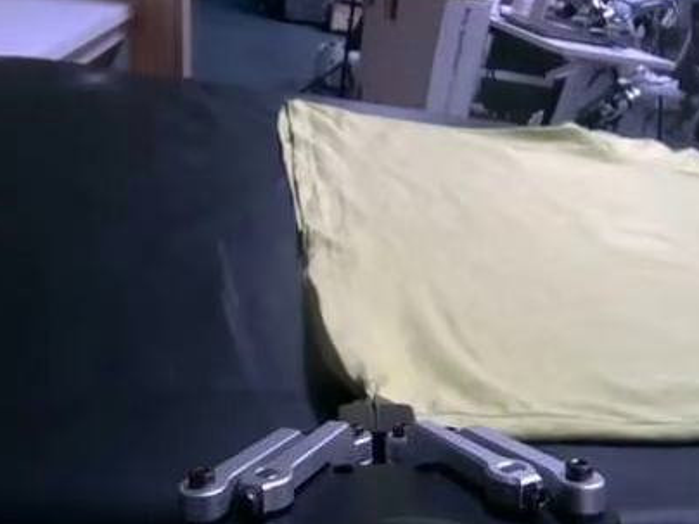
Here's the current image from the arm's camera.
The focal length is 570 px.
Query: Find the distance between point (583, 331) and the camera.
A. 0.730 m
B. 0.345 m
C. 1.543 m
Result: B.
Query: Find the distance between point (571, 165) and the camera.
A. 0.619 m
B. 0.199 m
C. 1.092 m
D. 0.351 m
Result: A.
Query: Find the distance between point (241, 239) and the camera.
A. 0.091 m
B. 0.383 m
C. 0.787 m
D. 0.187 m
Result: B.
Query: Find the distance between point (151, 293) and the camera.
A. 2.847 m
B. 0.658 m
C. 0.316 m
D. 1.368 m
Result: C.
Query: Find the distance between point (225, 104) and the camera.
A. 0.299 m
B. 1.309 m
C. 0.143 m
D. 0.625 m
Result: D.
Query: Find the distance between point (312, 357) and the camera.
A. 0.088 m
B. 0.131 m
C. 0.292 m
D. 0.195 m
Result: C.
